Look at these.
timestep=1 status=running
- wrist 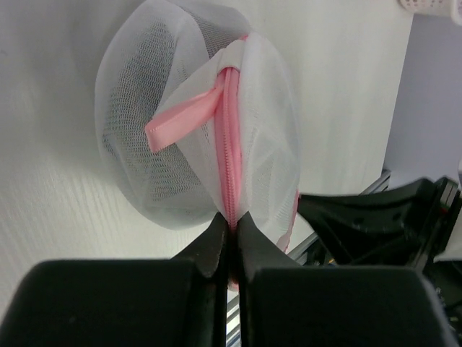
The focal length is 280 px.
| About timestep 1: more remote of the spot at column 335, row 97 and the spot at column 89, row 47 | spot at column 335, row 97 |
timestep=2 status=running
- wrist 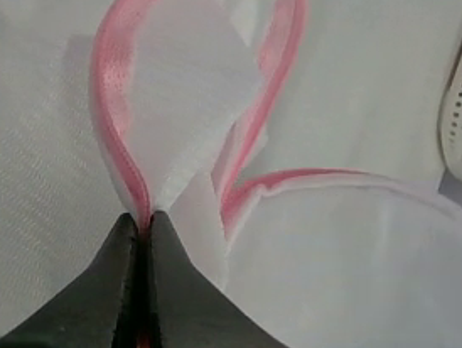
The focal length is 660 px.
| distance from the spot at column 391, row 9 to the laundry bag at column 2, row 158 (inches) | 15.9 |
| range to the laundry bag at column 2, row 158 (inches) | 8.3 |
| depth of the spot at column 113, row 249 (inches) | 4.7 |
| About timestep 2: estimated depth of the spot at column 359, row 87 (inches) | 20.5 |
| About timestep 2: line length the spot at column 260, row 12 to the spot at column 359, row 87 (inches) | 7.7 |
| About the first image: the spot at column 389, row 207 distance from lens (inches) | 7.7 |
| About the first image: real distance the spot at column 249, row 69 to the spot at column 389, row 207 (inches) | 5.6 |
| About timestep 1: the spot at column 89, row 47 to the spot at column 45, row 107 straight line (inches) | 1.7 |
